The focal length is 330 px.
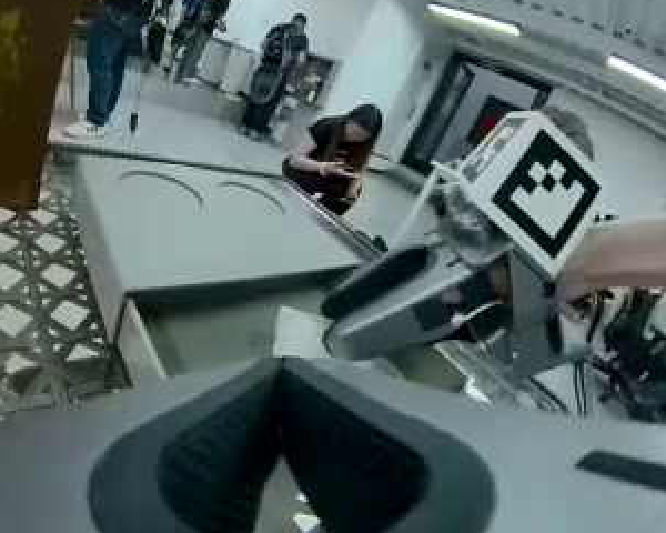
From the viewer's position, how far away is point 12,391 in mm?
135

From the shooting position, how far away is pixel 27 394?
0.14 metres

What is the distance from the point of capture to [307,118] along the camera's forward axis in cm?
380.1

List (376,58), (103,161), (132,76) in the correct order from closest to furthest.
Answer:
(103,161) < (132,76) < (376,58)

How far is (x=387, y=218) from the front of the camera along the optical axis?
345.9 centimetres

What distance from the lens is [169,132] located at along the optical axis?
8.416 feet

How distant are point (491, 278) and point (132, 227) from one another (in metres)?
0.23

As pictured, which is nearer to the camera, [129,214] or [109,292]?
[109,292]

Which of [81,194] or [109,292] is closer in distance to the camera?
[109,292]

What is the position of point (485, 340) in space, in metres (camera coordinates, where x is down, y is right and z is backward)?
(0.052, 0.103, -0.228)

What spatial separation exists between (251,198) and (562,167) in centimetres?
29.4

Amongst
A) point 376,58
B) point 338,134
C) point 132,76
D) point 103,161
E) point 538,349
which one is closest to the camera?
point 538,349

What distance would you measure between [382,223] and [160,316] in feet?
10.38

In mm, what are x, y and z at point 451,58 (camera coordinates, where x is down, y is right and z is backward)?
(-3262, 2053, -4737)

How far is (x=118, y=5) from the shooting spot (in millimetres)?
1306

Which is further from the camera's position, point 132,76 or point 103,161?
point 132,76

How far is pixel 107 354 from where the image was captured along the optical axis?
19.0 centimetres

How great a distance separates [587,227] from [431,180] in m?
2.34

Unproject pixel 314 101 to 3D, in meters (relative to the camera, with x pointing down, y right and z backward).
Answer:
(-2.030, -0.194, -3.801)

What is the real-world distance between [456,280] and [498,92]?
5.72 meters

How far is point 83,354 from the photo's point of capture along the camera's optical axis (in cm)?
18.0

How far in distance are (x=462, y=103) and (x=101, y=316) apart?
5.81 meters

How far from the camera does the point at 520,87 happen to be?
4433 millimetres
